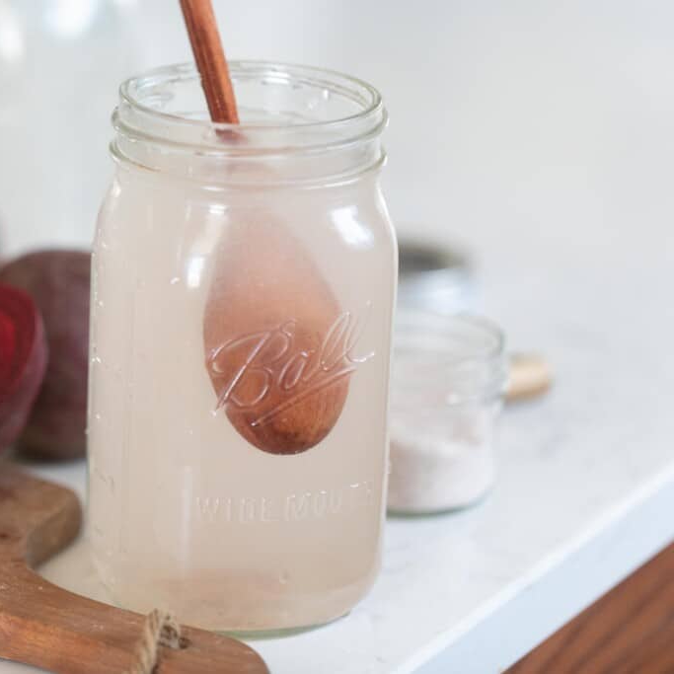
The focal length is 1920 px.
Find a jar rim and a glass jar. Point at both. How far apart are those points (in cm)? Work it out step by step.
Jar rim: pixel (261, 70), depth ~ 60.1 cm
Glass jar: pixel (242, 348), depth ~ 55.8 cm
Difference in the image plane ~ 8.7 cm
Depth difference = 60.1 - 55.8 = 4.3 cm
Total distance = sqrt(difference in the image plane**2 + depth difference**2) = sqrt(8.7**2 + 4.3**2) = 9.7 cm
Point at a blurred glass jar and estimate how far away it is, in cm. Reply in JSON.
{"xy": [444, 411], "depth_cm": 67.4}
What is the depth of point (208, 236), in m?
0.558
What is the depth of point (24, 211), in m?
0.920
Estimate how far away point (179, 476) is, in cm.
57.3
